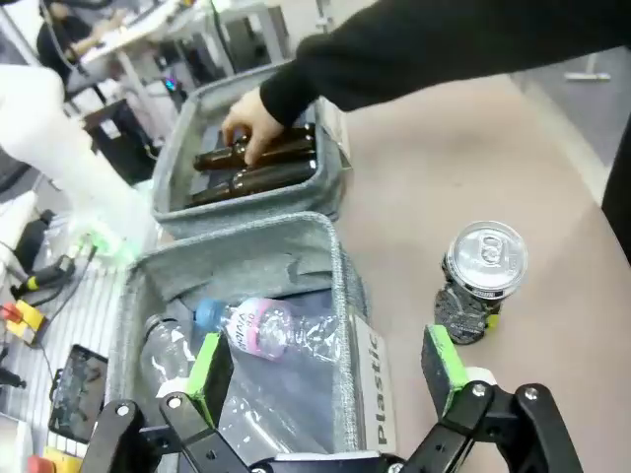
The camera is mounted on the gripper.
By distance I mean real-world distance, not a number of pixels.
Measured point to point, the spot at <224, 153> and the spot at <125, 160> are 68.1 in apart.
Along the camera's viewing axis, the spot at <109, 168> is 24.4 in out.
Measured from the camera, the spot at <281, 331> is 11.8 in away.
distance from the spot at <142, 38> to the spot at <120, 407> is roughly 83.9 in
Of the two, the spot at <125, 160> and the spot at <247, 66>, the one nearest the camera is the spot at <125, 160>.
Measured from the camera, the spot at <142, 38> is 62.7 in away.
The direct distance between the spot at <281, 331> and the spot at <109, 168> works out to 21.6 in.
